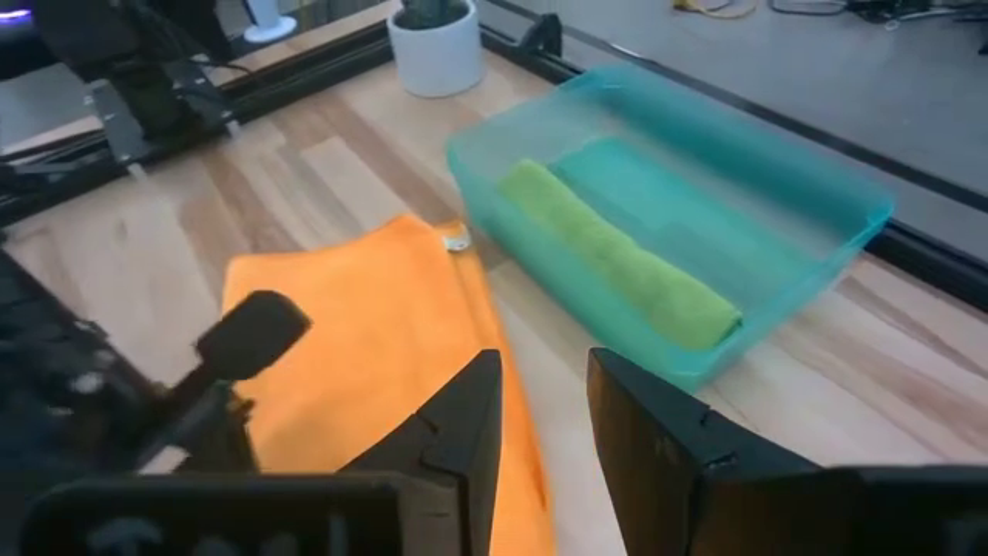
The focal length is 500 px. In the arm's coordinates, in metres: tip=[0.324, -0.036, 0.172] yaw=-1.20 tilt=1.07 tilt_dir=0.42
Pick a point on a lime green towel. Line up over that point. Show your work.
Lime green towel: pixel (690, 315)
Going straight down, the gripper lands: below the image
Offset right in the image ≈ 0.087 m
Offset up in the image ≈ 0.111 m
Image right, in the arm's axes = (cos(yaw), sin(yaw)) = (cos(-1.20), sin(-1.20)) = (0.362, -0.932)
Image up, in the arm's axes = (-sin(yaw), cos(yaw)) = (0.932, 0.362)
Move = offset right × image right + offset up × image up = 0.087 × (0.362, -0.932) + 0.111 × (0.932, 0.362) = (0.135, -0.041) m
Target = tip + move = (0.324, -0.036) + (0.135, -0.041) = (0.459, -0.077) m
Length of the move = √(0.135² + (-0.041)²) = 0.141 m
Lined up to begin with (within 0.02 m)? 0.141 ≥ 0.02, so no
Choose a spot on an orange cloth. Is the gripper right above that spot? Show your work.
Orange cloth: pixel (392, 294)
Going straight down, the gripper lands: below the image
Offset right in the image ≈ -0.105 m
Offset up in the image ≈ 0.182 m
Image right, in the arm's axes = (cos(yaw), sin(yaw)) = (cos(-1.20), sin(-1.20)) = (0.362, -0.932)
Image up, in the arm's axes = (-sin(yaw), cos(yaw)) = (0.932, 0.362)
Move = offset right × image right + offset up × image up = -0.105 × (0.362, -0.932) + 0.182 × (0.932, 0.362) = (0.132, 0.164) m
Target = tip + move = (0.324, -0.036) + (0.132, 0.164) = (0.456, 0.128) m
Length of the move = √(0.132² + 0.164²) = 0.211 m
Lined up (within 0.02 m)? 0.211 ≥ 0.02, so no
